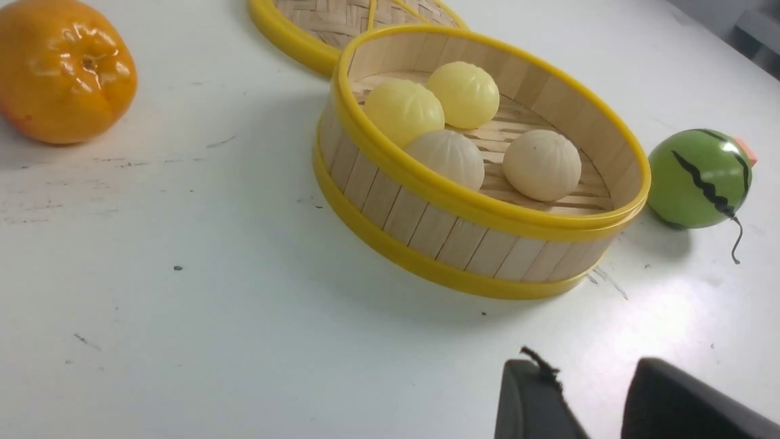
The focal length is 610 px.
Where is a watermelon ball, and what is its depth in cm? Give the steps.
Position in the image: (700, 161)
Endpoints: (698, 227), (701, 128)
Apparent size = √((701 - 698)² + (227 - 128)²) = 99 px
True size ≈ 7.5 cm
Distance from the camera = focal length × true size / apparent size = 610 × 7.5 / 99 = 46.2 cm
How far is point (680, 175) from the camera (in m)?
0.459
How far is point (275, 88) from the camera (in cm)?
47.4
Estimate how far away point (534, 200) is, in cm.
41.2
